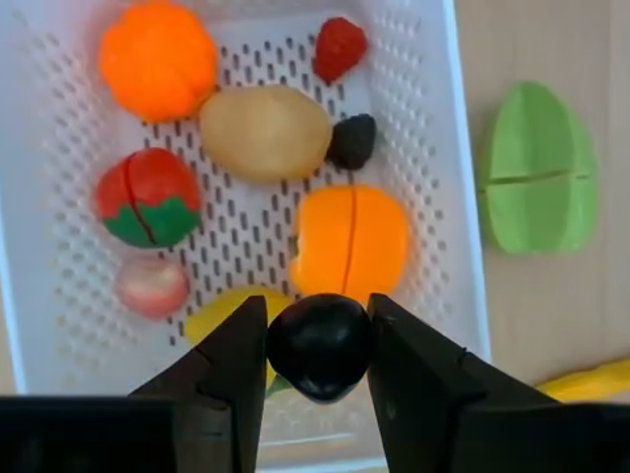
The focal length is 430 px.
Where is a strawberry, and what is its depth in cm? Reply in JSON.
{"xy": [343, 40], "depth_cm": 18.7}
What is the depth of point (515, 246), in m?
0.182
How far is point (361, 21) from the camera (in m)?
0.206
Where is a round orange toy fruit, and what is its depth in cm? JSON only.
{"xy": [159, 46], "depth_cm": 17.2}
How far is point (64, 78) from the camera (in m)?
0.174
